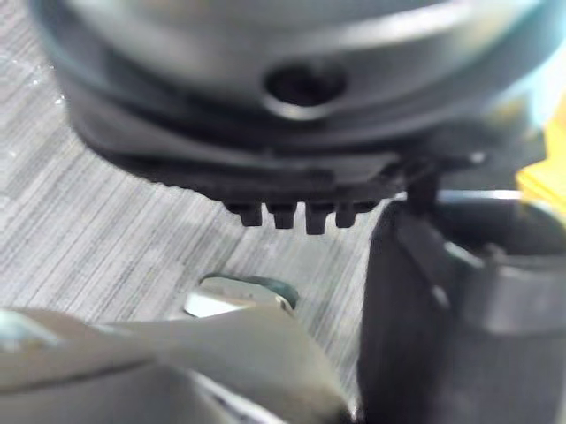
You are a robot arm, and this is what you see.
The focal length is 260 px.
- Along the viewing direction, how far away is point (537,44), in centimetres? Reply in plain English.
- Looking through the camera, point (537,44) is about 3.9 centimetres away.
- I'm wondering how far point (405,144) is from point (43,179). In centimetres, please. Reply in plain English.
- The vector from point (43,179) to point (405,144) has a length of 72.8 centimetres.
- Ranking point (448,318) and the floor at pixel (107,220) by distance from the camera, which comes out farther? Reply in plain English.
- Comparing the floor at pixel (107,220) and point (448,318), the more distant object is the floor at pixel (107,220).
